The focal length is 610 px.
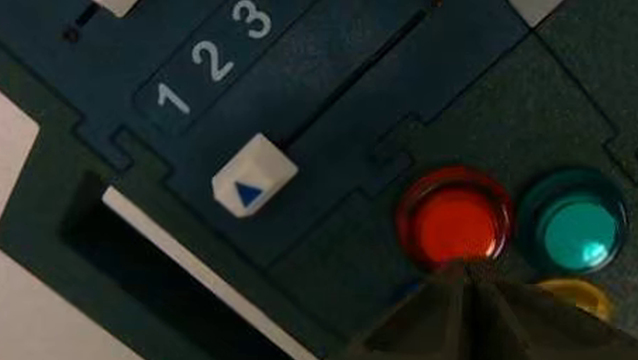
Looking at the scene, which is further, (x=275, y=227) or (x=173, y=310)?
(x=173, y=310)

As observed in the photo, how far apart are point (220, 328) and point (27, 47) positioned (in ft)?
0.324

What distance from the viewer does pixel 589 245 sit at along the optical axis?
15.7cm

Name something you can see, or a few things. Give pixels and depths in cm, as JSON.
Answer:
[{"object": "red button", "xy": [454, 220], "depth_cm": 16.1}]

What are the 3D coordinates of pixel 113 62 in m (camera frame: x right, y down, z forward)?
(-0.050, -0.030, 0.163)

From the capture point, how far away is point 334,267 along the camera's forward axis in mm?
176

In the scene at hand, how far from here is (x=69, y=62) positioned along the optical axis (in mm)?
164

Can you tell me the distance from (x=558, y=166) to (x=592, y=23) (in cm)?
3.9

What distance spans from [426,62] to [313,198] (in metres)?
0.048

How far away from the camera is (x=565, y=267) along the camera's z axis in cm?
16.1

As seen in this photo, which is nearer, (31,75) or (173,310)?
(31,75)

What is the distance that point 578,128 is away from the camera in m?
0.155

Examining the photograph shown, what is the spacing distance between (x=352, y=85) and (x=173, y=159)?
0.169 feet

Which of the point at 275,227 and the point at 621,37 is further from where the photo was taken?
the point at 275,227

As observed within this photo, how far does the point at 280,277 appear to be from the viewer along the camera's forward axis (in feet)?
0.588

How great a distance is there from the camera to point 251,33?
15.7cm

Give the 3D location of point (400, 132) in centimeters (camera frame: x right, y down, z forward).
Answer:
(2.2, -1.3, 16.1)

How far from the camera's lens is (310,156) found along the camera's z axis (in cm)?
16.6
